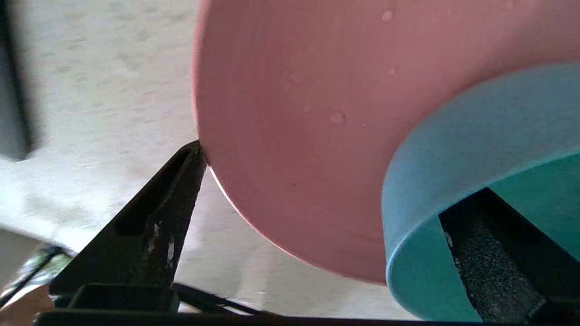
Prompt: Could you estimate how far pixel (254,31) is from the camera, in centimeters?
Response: 11.0 centimeters.

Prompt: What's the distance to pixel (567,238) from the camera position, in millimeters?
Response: 146 millimeters.

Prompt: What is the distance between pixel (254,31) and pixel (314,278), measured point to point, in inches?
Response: 7.5 inches.

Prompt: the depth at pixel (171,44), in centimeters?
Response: 12.2 centimeters.

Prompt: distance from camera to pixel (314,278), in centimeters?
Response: 23.5 centimeters.

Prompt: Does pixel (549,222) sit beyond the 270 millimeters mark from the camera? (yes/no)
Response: No.

